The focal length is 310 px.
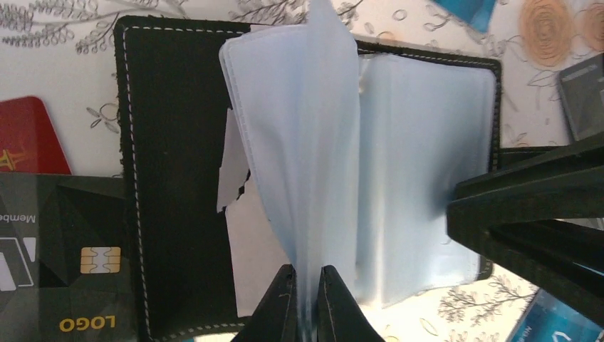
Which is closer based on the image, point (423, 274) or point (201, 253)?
point (201, 253)

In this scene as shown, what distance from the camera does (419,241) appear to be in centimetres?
12.9

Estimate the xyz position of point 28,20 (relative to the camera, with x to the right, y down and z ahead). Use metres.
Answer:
(-0.083, -0.045, 0.092)

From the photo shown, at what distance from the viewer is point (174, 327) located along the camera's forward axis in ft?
0.346

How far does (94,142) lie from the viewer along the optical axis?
0.099m

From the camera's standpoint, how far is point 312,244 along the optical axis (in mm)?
111

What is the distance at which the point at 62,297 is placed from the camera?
96 millimetres

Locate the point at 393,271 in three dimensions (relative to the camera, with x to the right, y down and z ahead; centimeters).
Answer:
(3.6, 4.1, 12.4)

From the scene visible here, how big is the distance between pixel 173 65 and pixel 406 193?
0.098 meters

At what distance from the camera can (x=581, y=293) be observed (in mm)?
96

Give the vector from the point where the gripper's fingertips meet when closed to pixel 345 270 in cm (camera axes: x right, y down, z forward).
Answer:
(1.4, 0.4, 2.3)

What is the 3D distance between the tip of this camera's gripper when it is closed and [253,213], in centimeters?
3.2

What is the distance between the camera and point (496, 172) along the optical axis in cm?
12.4

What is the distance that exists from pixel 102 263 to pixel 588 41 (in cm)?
25.1

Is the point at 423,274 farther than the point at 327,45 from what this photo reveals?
Yes

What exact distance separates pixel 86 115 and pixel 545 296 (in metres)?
0.228

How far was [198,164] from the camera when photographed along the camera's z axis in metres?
0.105

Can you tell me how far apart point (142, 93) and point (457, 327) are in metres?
0.171

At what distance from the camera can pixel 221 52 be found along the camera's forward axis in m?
0.104

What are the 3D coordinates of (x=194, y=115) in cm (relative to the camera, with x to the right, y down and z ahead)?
(-3.7, -1.9, 10.4)

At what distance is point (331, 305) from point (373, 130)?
7.0 centimetres

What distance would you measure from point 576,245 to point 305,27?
129 millimetres

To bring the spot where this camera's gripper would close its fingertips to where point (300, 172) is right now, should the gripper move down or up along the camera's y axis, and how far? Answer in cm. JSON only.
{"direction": "up", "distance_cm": 3.4}

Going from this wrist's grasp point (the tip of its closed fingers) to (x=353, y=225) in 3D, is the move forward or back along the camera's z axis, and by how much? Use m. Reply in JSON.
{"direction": "forward", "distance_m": 0.023}
